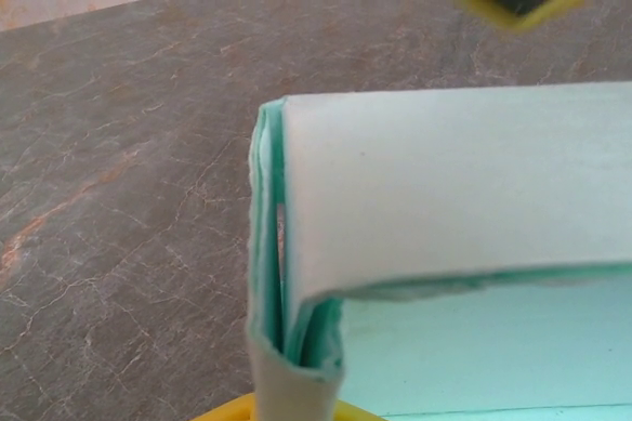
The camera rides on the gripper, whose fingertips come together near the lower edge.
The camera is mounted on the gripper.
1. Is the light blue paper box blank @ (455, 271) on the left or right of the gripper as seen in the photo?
right
